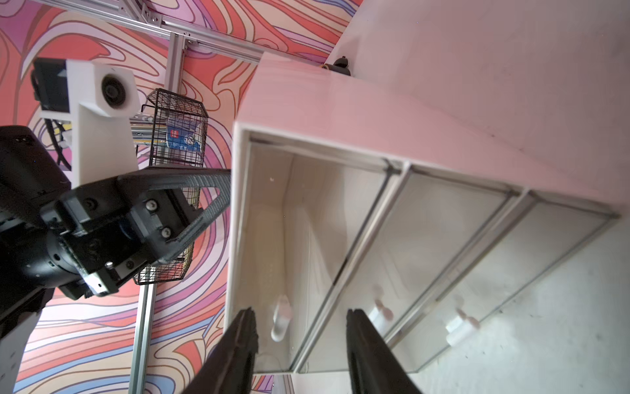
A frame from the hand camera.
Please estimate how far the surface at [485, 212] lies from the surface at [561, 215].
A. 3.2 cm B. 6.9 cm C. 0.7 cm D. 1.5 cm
A

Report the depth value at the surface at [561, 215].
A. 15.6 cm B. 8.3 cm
B

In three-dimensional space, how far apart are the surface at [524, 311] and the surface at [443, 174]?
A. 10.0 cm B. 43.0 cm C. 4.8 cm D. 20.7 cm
A

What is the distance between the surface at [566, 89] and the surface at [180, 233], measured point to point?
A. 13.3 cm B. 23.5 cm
B

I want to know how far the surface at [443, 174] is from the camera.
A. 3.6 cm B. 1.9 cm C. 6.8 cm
C

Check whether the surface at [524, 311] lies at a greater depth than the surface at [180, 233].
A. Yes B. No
B

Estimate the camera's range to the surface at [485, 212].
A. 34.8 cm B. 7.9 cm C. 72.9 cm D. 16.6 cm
B

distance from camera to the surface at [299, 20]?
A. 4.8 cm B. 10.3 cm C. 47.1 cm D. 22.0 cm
C

